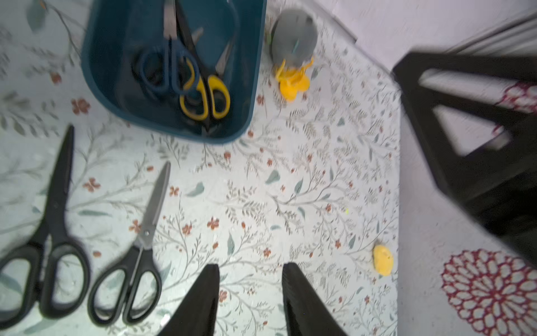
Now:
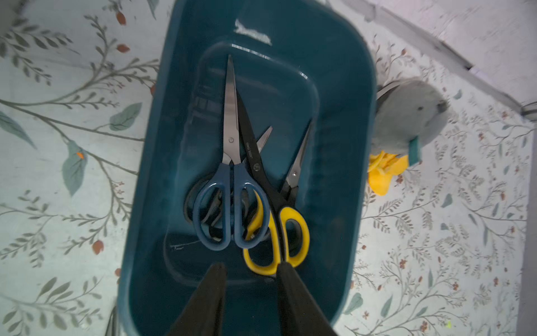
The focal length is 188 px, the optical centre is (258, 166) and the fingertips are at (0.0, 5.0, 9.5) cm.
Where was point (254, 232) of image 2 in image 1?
[188, 89]
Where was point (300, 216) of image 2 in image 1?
[224, 85]
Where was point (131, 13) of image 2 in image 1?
out of view
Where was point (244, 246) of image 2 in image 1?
[180, 92]
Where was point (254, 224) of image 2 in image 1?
[188, 84]
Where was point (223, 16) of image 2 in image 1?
out of view
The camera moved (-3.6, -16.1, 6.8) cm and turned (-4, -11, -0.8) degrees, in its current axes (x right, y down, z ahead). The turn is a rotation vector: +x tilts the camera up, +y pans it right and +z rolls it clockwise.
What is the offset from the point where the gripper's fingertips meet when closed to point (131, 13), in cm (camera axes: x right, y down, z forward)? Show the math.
Same point in image 1: out of view, so can't triangulate
Estimated depth ~ 15.8 cm
Right of the camera ~ -10.7 cm
Down from the camera ~ -12.1 cm
Offset = (right, down, depth) - fingertips = (-10.7, -12.1, 15.8) - (0.0, 5.0, 9.5) = (-10.7, -17.1, 6.3) cm
Would the fingertips close on that exact spot? no
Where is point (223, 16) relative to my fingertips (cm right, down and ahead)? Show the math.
Same point in image 1: out of view, so can't triangulate
Estimated depth ~ 16.4 cm
Right of the camera ~ -3.0 cm
Down from the camera ~ -12.2 cm
Offset = (right, down, depth) - fingertips = (-3.0, -12.2, 16.4) - (0.0, 5.0, 9.5) = (-3.0, -17.2, 6.9) cm
Would the fingertips close on that exact spot? no
